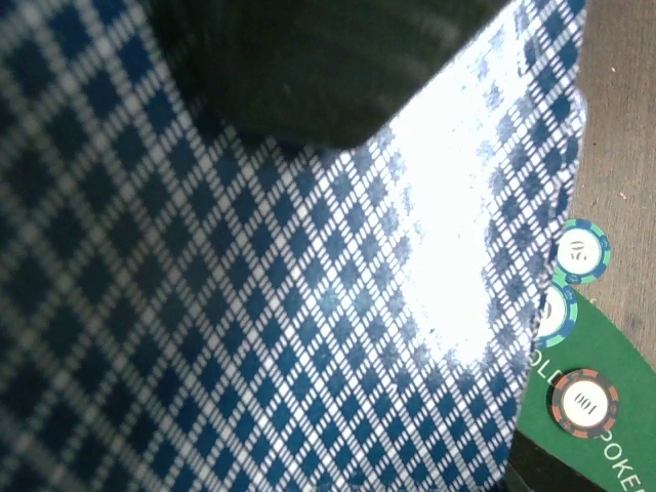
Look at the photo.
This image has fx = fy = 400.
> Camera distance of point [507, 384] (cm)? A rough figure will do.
5 centimetres
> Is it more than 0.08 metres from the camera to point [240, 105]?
no
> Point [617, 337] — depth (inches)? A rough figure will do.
9 inches
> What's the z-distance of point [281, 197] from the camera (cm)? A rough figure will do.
4 centimetres
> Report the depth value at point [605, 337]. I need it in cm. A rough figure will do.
24 centimetres
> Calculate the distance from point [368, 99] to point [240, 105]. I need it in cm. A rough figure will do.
1 centimetre
